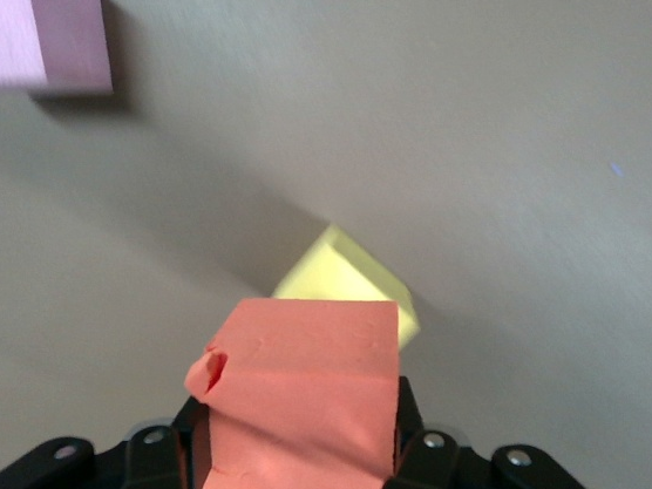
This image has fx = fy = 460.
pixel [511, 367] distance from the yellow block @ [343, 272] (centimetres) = 14.9
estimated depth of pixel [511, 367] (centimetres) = 30.3
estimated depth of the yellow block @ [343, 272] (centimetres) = 23.9
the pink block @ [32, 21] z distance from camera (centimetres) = 22.1
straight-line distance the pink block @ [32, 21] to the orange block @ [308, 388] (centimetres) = 22.4
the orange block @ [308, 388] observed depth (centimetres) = 12.4
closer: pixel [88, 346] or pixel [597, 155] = pixel [597, 155]
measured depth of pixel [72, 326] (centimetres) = 32.7
